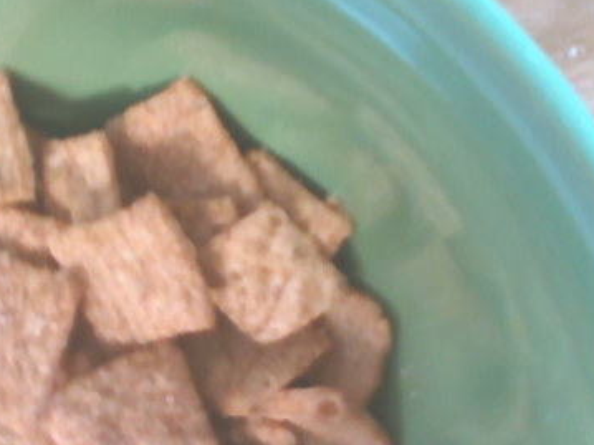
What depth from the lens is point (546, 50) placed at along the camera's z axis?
157 millimetres

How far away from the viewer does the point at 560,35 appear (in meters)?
0.16

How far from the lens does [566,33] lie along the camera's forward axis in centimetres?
15.7

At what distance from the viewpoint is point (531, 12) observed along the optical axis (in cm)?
15.8
